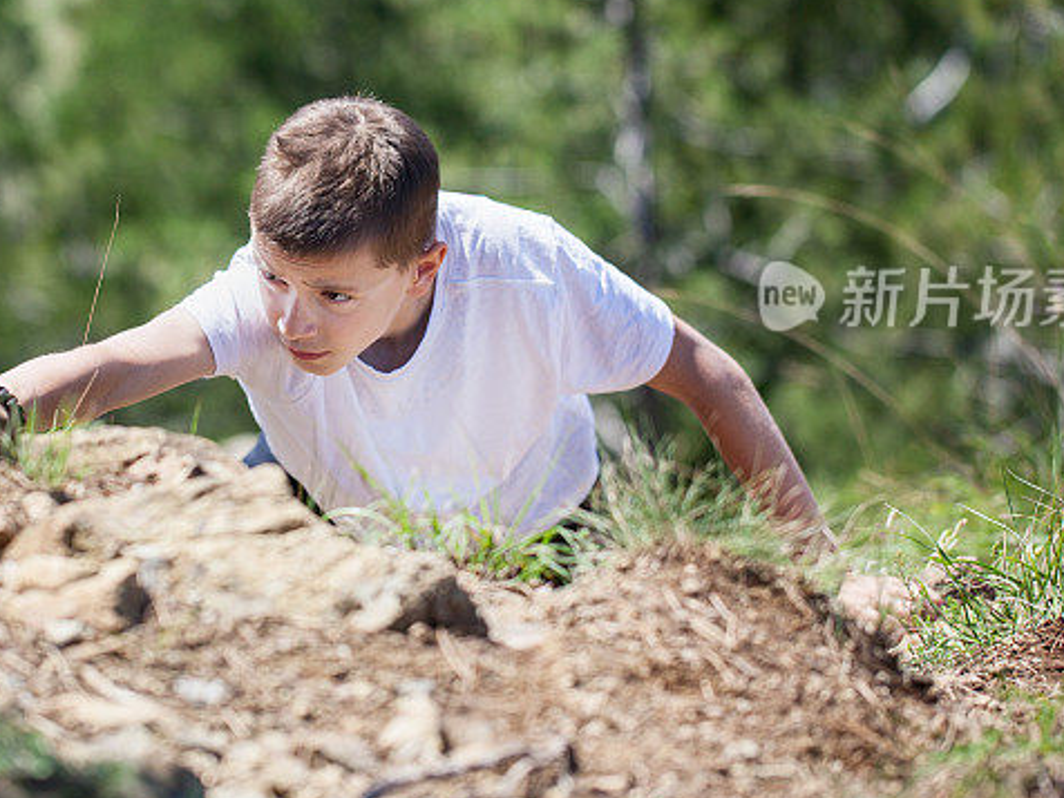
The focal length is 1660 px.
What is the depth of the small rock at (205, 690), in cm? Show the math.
Endpoints: (173, 690), (231, 694)
True size: about 8.3 cm
Apparent size = sqrt((231 - 173)^2 + (694 - 690)^2) = 58 px
Distance from the camera = focal length * true size / apparent size = 1660 * 8.3 / 58 = 237.6 cm
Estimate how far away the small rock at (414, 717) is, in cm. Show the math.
Endpoints: (411, 681), (411, 763)
True size: about 11.4 cm
Apparent size = 763 - 681 = 82 px
Distance from the camera = focal length * true size / apparent size = 1660 * 11.4 / 82 = 230.8 cm
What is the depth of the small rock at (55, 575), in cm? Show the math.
Endpoints: (0, 576), (98, 570)
True size: about 14.8 cm
Apparent size = sqrt((98 - 0)^2 + (576 - 570)^2) = 98 px
Distance from the camera = focal length * true size / apparent size = 1660 * 14.8 / 98 = 250.7 cm
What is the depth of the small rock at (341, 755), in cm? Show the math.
Endpoints: (311, 736), (380, 769)
True size: about 10.5 cm
Apparent size = sqrt((380 - 311)^2 + (769 - 736)^2) = 76 px
Distance from the camera = focal length * true size / apparent size = 1660 * 10.5 / 76 = 229.3 cm
